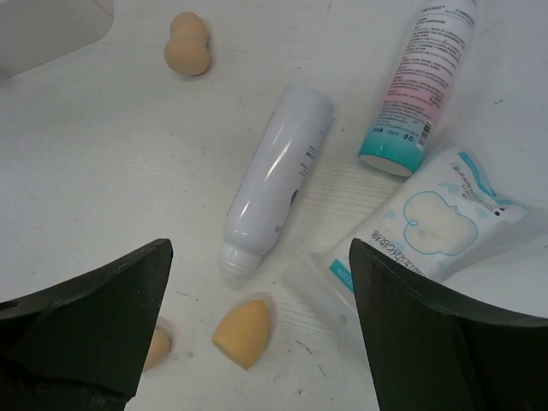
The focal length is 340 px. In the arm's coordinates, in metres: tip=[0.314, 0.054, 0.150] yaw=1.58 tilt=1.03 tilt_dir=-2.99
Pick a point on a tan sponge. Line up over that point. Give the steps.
Tan sponge: at (242, 330)
Where the gripper would land: (301, 250)
Error right in the image ~ -0.044 m
Error up in the image ~ -0.060 m
Image right, in the arm's axes = (cos(yaw), sin(yaw)) = (cos(1.58), sin(1.58)) = (-0.009, 1.000)
Image up, in the arm's axes = (-sin(yaw), cos(yaw)) = (-1.000, -0.009)
Move = error right * image right + error up * image up = -0.044 * (-0.009, 1.000) + (-0.060) * (-1.000, -0.009) = (0.060, -0.043) m
Target = tip + move = (0.314, 0.054) + (0.060, -0.043) = (0.374, 0.011) m
Length of the move = sqrt(0.060**2 + (-0.043)**2) = 0.074 m
Lined up to begin with (within 0.02 m)? 0.074 >= 0.02, so no
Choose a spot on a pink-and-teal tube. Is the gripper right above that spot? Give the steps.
Pink-and-teal tube: at (419, 86)
Where the gripper would land: (301, 250)
Error right in the image ~ 0.087 m
Error up in the image ~ 0.110 m
Image right, in the arm's axes = (cos(yaw), sin(yaw)) = (cos(1.58), sin(1.58)) = (-0.009, 1.000)
Image up, in the arm's axes = (-sin(yaw), cos(yaw)) = (-1.000, -0.009)
Move = error right * image right + error up * image up = 0.087 * (-0.009, 1.000) + 0.110 * (-1.000, -0.009) = (-0.111, 0.086) m
Target = tip + move = (0.314, 0.054) + (-0.111, 0.086) = (0.203, 0.140) m
Length of the move = sqrt((-0.111)**2 + 0.086**2) = 0.140 m
Lined up (within 0.02 m)? 0.140 >= 0.02, so no
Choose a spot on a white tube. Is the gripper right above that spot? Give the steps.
White tube: at (274, 171)
Where the gripper would land: (301, 250)
Error right in the image ~ -0.015 m
Error up in the image ~ 0.057 m
Image right, in the arm's axes = (cos(yaw), sin(yaw)) = (cos(1.58), sin(1.58)) = (-0.009, 1.000)
Image up, in the arm's axes = (-sin(yaw), cos(yaw)) = (-1.000, -0.009)
Move = error right * image right + error up * image up = -0.015 * (-0.009, 1.000) + 0.057 * (-1.000, -0.009) = (-0.057, -0.016) m
Target = tip + move = (0.314, 0.054) + (-0.057, -0.016) = (0.257, 0.038) m
Length of the move = sqrt((-0.057)**2 + (-0.016)**2) = 0.059 m
Lined up (within 0.02 m)? 0.059 >= 0.02, so no
